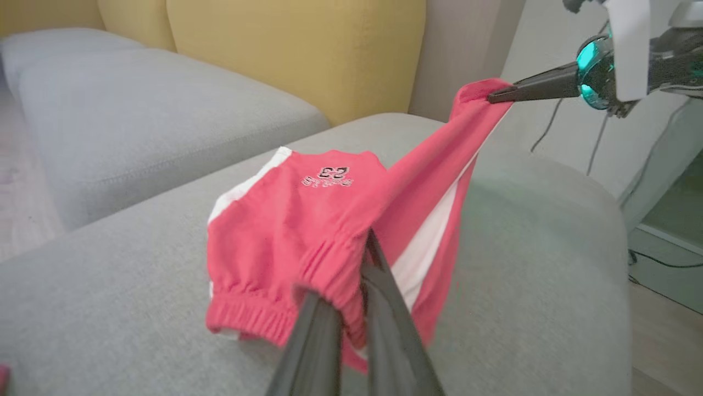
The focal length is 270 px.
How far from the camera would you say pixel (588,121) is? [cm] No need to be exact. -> 85 cm
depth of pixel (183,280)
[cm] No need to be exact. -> 21 cm
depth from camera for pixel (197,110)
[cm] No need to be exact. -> 56 cm
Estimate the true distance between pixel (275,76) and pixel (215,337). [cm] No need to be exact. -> 84 cm
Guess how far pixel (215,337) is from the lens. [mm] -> 179 mm
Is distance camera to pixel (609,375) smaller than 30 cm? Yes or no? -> yes
